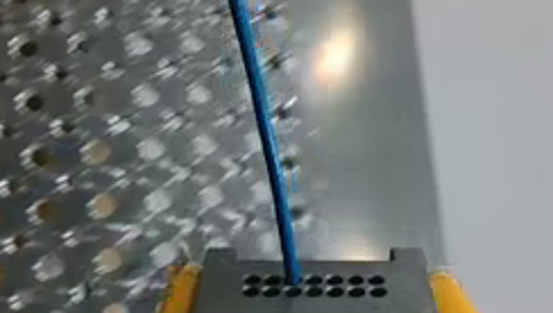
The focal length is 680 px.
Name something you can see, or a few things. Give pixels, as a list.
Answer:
- connector (313, 302)
- blue cable (259, 96)

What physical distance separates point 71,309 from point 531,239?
0.612 ft

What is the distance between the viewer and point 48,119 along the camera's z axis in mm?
249

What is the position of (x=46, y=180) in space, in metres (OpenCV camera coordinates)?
(-0.081, 0.009, 0.246)

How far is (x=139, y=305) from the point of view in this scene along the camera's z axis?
0.246 metres

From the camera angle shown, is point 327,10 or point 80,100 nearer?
point 80,100

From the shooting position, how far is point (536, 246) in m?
0.285

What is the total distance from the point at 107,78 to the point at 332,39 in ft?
0.289

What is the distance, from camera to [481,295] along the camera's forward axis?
0.276m

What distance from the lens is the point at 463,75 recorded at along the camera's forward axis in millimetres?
286

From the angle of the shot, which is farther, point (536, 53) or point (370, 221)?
point (536, 53)

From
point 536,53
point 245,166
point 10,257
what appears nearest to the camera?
point 10,257

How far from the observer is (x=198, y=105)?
26.0 cm

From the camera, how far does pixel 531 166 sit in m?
0.289

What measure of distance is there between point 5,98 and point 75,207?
45 millimetres

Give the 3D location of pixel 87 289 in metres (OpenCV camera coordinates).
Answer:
(-0.067, 0.047, 0.243)

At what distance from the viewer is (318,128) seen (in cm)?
26.8

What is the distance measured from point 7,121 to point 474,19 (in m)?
0.189
